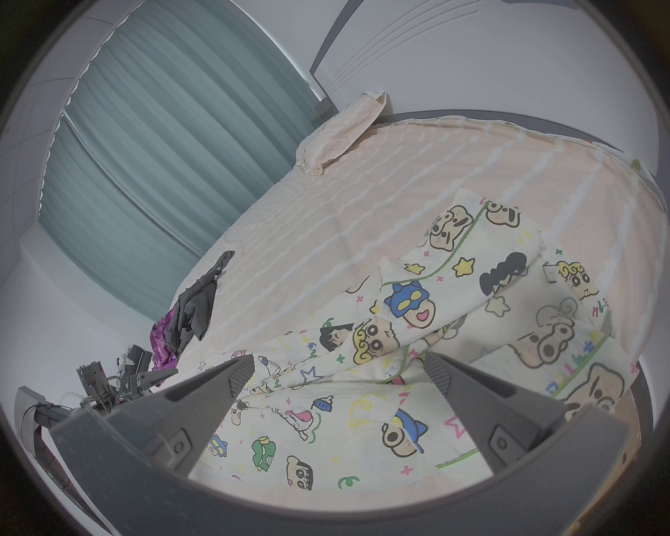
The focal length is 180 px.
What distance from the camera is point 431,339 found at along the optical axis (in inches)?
5.48

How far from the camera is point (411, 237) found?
0.227 meters

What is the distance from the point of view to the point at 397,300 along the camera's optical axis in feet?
0.527

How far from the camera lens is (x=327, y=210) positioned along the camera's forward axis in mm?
402

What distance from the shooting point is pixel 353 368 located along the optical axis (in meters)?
0.156

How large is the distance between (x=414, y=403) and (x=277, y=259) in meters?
0.373

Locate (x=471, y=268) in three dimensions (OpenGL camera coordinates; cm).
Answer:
(11.8, 0.0, -13.3)

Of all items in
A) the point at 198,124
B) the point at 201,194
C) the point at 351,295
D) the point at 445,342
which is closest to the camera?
the point at 445,342

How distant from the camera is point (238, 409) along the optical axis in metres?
0.194

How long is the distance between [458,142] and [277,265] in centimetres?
46.9

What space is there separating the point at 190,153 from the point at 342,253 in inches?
64.88

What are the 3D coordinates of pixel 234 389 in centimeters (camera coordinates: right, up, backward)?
(-4.7, -5.7, -6.9)

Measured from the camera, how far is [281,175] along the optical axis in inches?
54.95

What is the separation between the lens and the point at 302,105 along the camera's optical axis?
113.0cm

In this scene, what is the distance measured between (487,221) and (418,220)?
0.367ft

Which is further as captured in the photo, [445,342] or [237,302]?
[237,302]

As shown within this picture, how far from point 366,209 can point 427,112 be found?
16.78 inches

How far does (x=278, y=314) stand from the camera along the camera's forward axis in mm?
290

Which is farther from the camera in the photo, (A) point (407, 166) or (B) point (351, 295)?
(A) point (407, 166)

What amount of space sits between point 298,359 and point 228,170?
160.3 cm

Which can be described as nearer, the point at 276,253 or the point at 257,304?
the point at 257,304

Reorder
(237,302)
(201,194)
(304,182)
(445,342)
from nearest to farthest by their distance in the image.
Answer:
(445,342) < (237,302) < (304,182) < (201,194)

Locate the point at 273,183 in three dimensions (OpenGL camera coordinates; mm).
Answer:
(-522, 727, -1413)
